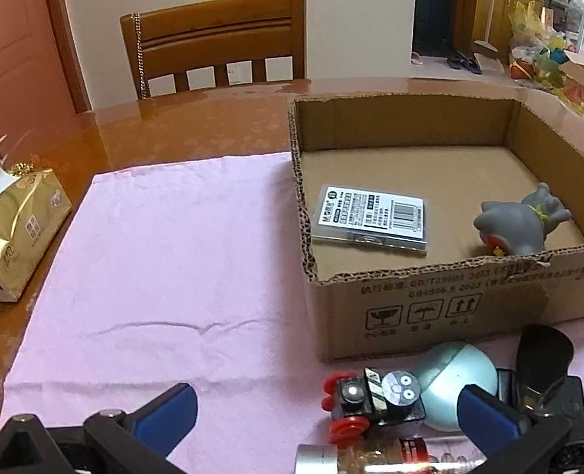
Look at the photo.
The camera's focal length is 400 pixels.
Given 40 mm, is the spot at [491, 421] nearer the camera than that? no
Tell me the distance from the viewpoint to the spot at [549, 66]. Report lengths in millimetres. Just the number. 2680
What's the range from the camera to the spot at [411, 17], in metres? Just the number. 1.855
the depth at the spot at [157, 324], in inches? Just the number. 10.9
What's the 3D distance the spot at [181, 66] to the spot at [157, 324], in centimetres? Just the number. 68.7
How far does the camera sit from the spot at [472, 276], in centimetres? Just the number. 19.7
